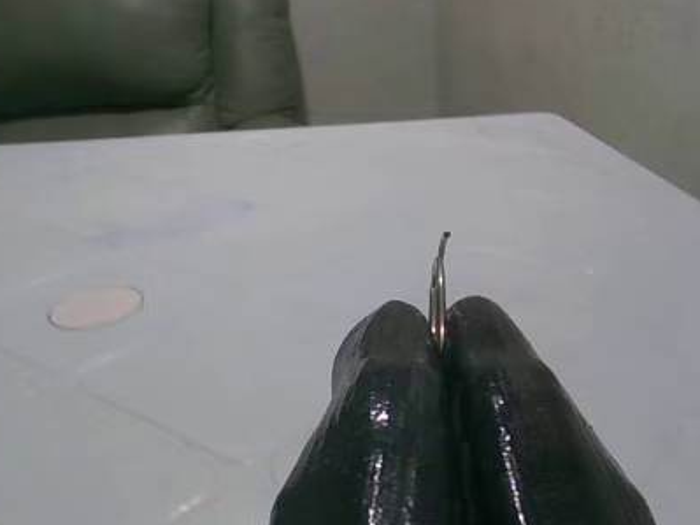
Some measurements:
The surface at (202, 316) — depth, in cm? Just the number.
37.1
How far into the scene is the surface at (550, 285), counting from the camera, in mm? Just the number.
387
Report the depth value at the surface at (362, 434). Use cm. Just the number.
6.6
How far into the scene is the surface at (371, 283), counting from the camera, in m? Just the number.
0.399
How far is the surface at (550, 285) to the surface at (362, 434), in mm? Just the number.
338
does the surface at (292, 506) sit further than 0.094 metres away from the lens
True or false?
False.
